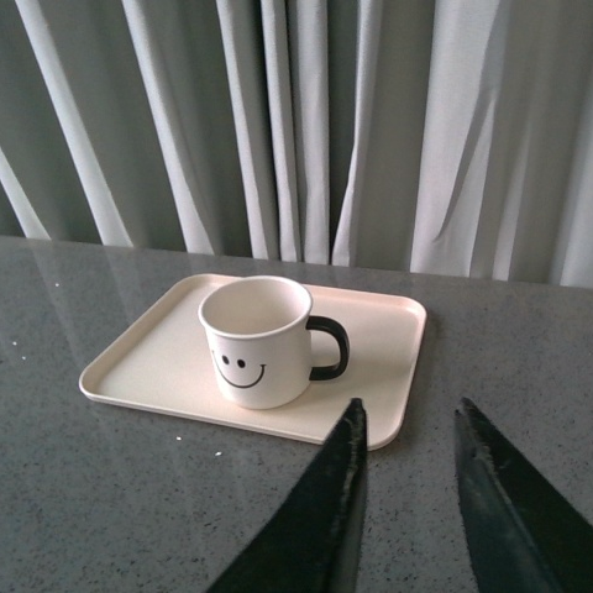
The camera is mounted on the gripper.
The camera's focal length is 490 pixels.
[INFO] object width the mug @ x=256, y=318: 10.2 cm
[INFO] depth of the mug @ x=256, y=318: 46.4 cm
